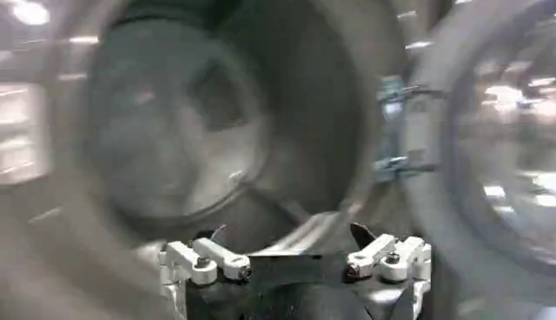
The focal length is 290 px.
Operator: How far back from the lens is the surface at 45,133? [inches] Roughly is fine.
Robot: 11 inches
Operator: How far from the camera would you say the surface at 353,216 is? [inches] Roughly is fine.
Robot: 19 inches
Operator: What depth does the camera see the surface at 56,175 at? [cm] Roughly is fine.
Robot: 28 centimetres
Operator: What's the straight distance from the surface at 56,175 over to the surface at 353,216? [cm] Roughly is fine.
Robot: 40 centimetres
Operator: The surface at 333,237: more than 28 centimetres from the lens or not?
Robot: Yes
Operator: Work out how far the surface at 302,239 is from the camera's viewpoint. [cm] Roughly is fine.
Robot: 47 centimetres
